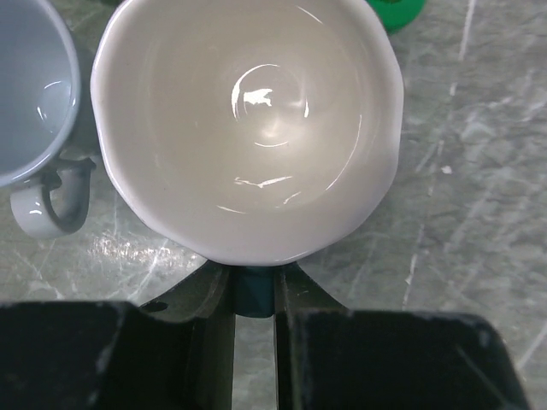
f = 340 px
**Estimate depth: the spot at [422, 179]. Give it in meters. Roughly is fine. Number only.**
0.24

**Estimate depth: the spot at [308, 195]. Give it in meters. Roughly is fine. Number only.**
0.10

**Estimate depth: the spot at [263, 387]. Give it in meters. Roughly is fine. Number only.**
0.25

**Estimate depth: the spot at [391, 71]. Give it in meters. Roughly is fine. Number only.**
0.09

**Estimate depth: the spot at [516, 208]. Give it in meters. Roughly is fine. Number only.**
0.25

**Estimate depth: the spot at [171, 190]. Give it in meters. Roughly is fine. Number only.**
0.10

